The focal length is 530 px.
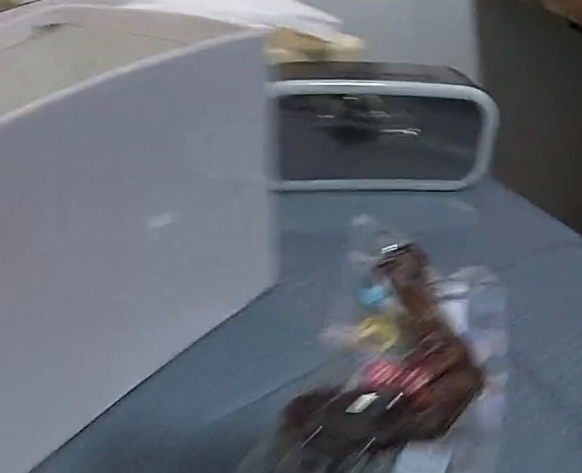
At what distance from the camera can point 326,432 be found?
164 millimetres

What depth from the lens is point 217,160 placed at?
7.30 inches

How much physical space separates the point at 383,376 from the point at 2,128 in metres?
0.149

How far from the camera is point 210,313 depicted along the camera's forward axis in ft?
0.709

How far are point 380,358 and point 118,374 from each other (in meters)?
0.100

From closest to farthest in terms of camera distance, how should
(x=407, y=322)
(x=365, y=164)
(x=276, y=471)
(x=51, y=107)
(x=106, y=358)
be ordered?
(x=51, y=107)
(x=276, y=471)
(x=106, y=358)
(x=407, y=322)
(x=365, y=164)

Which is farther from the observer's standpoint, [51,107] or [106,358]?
[106,358]

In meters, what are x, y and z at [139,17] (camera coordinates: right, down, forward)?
(-0.074, -0.108, 0.232)

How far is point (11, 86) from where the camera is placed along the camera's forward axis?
293mm

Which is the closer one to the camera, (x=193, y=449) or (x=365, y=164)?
(x=193, y=449)

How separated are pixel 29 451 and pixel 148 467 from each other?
0.150 feet

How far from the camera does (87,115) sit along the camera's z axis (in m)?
0.139

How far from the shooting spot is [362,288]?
22.2cm

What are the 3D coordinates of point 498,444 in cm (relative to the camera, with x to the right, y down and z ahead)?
(7.7, 7.5, 17.2)

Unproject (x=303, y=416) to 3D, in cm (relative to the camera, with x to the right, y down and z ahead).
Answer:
(0.4, 6.0, 16.9)

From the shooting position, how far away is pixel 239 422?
185 mm

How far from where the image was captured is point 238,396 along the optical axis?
195 millimetres

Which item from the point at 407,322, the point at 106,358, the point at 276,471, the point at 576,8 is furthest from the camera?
the point at 576,8

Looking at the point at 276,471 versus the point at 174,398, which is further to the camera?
the point at 174,398

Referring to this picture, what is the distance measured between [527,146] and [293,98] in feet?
2.253

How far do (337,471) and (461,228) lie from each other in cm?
17.4

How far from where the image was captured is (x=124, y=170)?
0.157 metres

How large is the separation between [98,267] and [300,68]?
0.617ft
